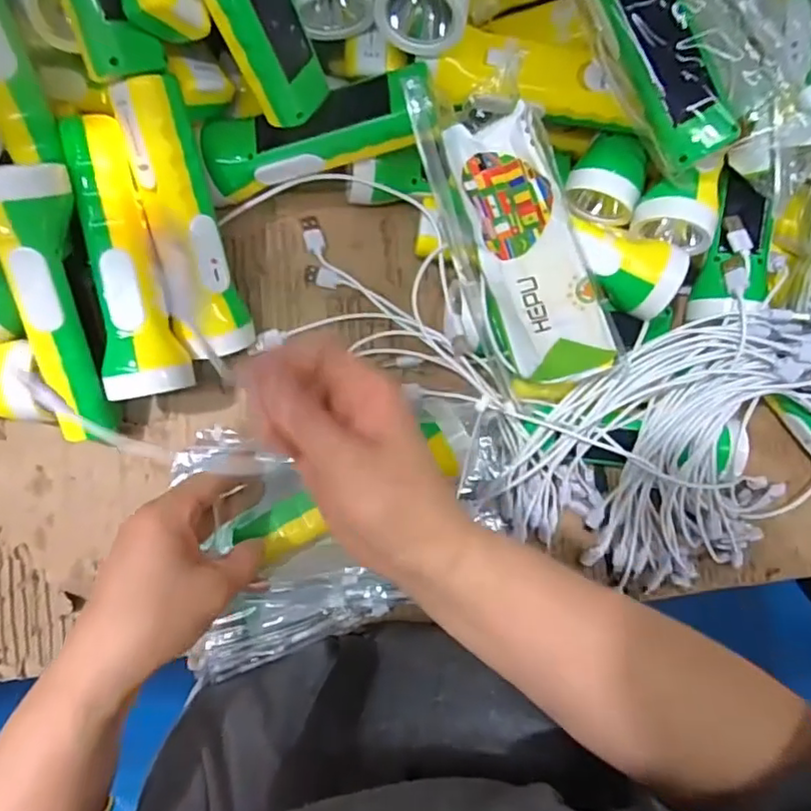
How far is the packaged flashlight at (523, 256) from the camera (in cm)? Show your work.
Edges: (422, 72), (533, 401)
Physical size ≈ 21.9 cm
Size in the image = √((533 − 422)² + (401 − 72)²) = 347 px
Focal length ≈ 570 px
Distance from the camera = focal length × physical size ÷ size in the image = 570 × 21.9 ÷ 347 = 36.0 cm
